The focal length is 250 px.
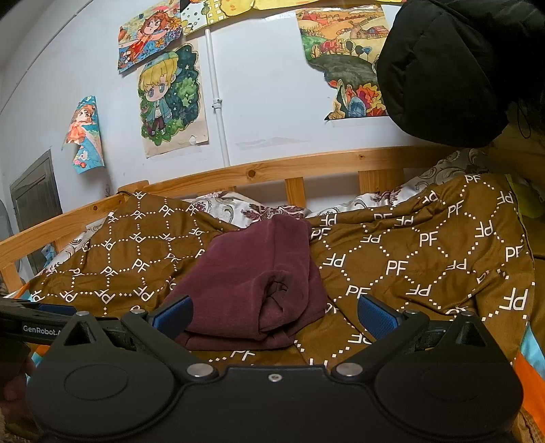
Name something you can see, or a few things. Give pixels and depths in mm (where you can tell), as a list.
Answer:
- blanket [408,259]: 354 mm
- garment [252,286]

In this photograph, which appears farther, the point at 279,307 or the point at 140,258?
the point at 140,258

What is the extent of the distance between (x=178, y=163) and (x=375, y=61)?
2.206ft

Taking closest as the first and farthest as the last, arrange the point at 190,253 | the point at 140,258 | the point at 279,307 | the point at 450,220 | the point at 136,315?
1. the point at 136,315
2. the point at 279,307
3. the point at 450,220
4. the point at 140,258
5. the point at 190,253

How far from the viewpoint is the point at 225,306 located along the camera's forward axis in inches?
12.01

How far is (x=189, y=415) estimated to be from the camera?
0.136 ft

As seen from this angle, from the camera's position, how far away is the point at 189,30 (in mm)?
580

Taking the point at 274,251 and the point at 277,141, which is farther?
the point at 277,141

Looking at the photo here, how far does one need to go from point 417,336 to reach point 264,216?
1.891ft

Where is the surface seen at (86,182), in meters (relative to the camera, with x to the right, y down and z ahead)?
(-0.847, -0.234, 0.887)

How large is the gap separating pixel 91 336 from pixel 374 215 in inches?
17.19

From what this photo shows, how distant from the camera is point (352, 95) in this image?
0.590 m

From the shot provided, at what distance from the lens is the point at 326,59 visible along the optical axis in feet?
1.843

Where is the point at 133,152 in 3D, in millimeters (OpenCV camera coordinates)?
(-515, -299, 782)

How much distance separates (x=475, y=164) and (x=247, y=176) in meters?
0.552

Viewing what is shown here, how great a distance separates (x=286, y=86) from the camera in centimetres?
61.9

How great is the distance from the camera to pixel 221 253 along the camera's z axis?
467mm

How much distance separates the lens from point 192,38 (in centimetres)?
60.5
